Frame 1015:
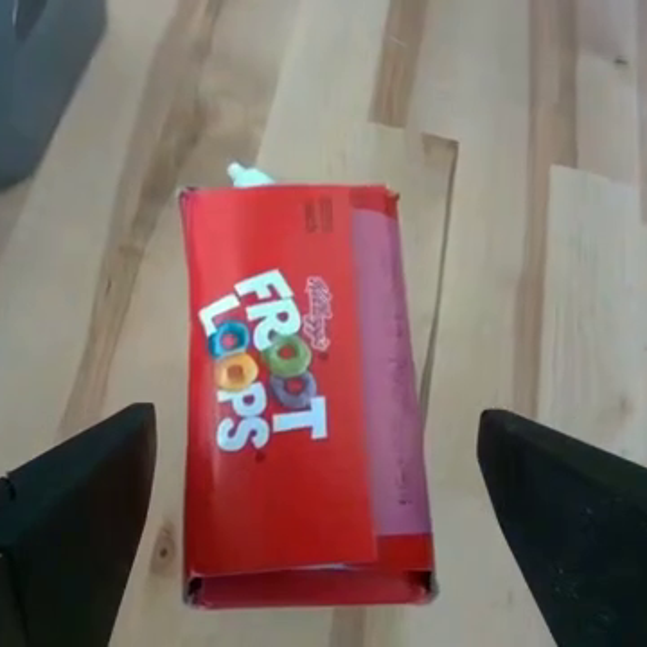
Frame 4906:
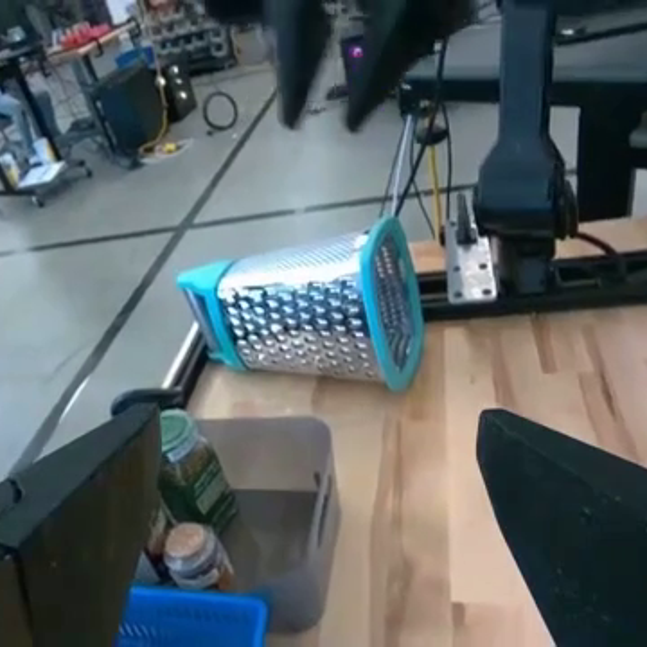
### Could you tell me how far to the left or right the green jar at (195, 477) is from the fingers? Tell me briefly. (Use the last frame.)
Probably 0.067 meters left.

